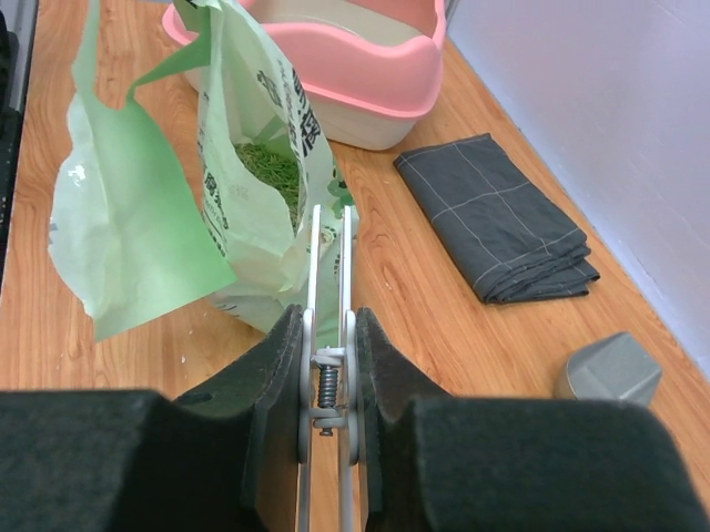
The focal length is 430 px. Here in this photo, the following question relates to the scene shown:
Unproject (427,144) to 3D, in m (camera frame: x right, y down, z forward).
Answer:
(0.113, -0.177, 0.641)

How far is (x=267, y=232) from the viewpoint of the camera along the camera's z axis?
0.751ft

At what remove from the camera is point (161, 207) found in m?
0.23

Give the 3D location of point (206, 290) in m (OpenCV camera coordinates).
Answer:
(-0.081, 0.015, 0.240)

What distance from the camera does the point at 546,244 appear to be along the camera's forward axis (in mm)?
538

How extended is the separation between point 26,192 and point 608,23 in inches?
29.52

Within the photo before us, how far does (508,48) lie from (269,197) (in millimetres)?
729

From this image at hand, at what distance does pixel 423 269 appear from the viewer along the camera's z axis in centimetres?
49.5

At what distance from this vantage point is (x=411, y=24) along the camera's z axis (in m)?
0.67

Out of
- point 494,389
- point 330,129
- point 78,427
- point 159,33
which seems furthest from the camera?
point 159,33

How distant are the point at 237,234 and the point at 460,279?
1.077 ft

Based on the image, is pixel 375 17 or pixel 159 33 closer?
pixel 159 33

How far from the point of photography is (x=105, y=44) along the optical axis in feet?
1.95

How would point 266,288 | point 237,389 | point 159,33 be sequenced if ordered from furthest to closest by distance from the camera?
point 159,33 > point 266,288 > point 237,389

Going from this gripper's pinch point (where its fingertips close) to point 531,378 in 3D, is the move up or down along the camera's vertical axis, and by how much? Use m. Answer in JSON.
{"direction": "down", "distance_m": 0.100}

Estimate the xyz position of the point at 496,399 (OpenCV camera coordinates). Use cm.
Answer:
(1.1, 1.1, 3.4)

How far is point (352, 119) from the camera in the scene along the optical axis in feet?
1.77

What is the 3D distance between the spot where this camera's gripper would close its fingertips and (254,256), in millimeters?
105

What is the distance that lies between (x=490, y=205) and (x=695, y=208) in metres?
0.24

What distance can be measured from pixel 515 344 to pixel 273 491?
442 mm

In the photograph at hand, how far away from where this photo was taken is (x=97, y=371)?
13.53 inches

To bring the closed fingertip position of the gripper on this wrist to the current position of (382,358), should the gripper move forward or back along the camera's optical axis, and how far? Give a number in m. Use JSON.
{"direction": "back", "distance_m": 0.050}

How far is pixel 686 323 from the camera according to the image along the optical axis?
0.54 meters

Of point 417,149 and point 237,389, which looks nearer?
point 237,389

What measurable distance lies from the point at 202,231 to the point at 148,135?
2.33 inches

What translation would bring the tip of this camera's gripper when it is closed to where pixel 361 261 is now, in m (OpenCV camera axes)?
(0.017, -0.022, 0.331)

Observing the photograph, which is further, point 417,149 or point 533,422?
point 417,149
